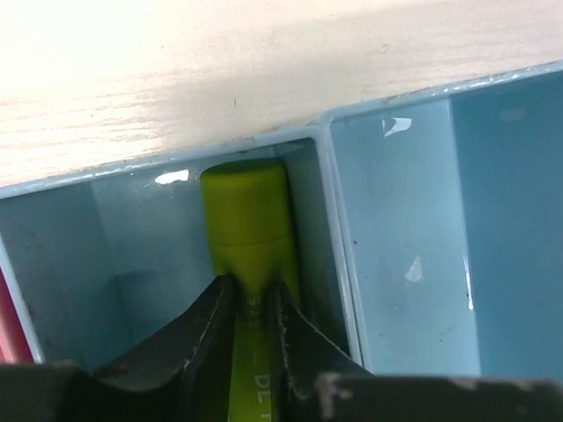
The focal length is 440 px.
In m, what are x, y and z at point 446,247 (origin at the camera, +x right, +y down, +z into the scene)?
(0.067, 0.015, 0.181)

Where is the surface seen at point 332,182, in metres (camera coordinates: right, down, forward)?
(0.011, -0.006, 0.096)

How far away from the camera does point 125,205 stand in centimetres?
15.7

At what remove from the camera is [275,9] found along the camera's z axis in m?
0.161

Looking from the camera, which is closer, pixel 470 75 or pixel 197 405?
pixel 197 405

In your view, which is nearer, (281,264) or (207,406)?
(207,406)

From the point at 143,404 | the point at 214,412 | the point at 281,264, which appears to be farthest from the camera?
the point at 281,264

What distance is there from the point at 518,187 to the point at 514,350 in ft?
0.229

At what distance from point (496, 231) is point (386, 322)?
0.055 metres

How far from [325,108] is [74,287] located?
0.107 meters

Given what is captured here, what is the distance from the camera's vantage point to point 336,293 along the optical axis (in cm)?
10.6

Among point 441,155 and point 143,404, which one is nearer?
point 143,404

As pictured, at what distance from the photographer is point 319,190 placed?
0.101m

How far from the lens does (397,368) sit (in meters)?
0.186

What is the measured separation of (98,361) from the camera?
0.413 ft

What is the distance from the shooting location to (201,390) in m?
0.077

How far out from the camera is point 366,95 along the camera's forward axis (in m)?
0.171

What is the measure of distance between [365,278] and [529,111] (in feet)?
0.267

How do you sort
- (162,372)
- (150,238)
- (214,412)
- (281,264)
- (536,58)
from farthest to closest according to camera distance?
(536,58), (150,238), (281,264), (214,412), (162,372)

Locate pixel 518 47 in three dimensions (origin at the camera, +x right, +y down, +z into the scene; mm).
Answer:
(93, -64, 180)

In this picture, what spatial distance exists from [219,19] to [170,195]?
0.064 metres

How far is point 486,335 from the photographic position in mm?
188

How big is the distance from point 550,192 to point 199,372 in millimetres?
115
